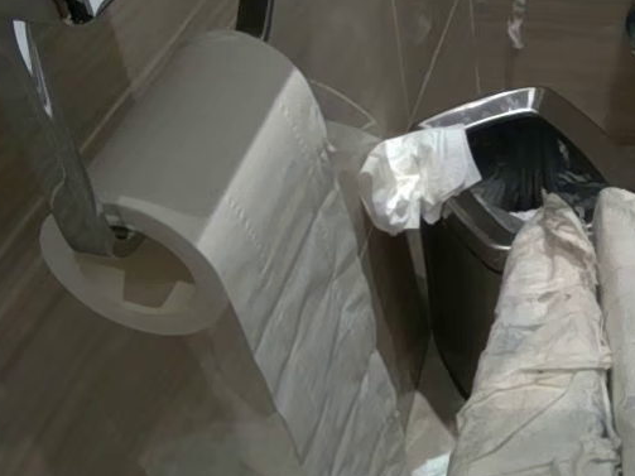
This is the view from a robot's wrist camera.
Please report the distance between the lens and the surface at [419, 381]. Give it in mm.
894 mm.
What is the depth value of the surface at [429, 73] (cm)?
89.9 cm.
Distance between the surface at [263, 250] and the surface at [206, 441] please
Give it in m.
0.219 m.
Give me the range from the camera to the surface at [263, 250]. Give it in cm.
28.9 cm.
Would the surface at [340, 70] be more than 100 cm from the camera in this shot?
Nope.
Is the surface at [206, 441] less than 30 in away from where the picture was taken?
Yep.
